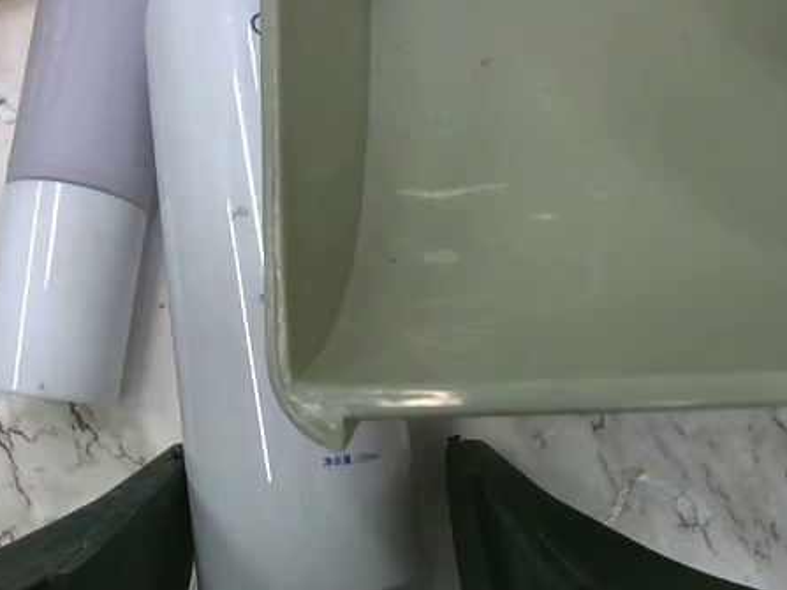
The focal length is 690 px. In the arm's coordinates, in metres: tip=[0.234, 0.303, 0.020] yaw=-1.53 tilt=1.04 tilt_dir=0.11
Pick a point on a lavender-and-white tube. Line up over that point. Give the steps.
Lavender-and-white tube: at (73, 205)
Spot straight below the gripper: (332, 460)
Offset right in the picture ≈ -0.053 m
Offset up in the picture ≈ 0.054 m
Picture right, in the arm's axes = (cos(yaw), sin(yaw)) = (cos(-1.53), sin(-1.53)) = (0.041, -0.999)
Picture up, in the arm's axes = (-sin(yaw), cos(yaw)) = (0.999, 0.041)
Move = offset right × picture right + offset up × picture up = -0.053 × (0.041, -0.999) + 0.054 × (0.999, 0.041) = (0.052, 0.055) m
Target = tip + move = (0.234, 0.303) + (0.052, 0.055) = (0.286, 0.358) m
Distance to move = √(0.052² + 0.055²) = 0.076 m
Lined up already (within 0.02 m)? 0.076 ≥ 0.02, so no
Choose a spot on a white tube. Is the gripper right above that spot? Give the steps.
White tube: at (301, 532)
Spot straight below the gripper: (332, 460)
Offset right in the picture ≈ -0.001 m
Offset up in the picture ≈ -0.013 m
Picture right, in the arm's axes = (cos(yaw), sin(yaw)) = (cos(-1.53), sin(-1.53)) = (0.041, -0.999)
Picture up, in the arm's axes = (-sin(yaw), cos(yaw)) = (0.999, 0.041)
Move = offset right × picture right + offset up × picture up = -0.001 × (0.041, -0.999) + (-0.013) × (0.999, 0.041) = (-0.013, 0.000) m
Target = tip + move = (0.234, 0.303) + (-0.013, 0.000) = (0.221, 0.303) m
Distance to move = √((-0.013)² + 0.000²) = 0.013 m
Lined up (within 0.02 m)? 0.013 < 0.02, so yes
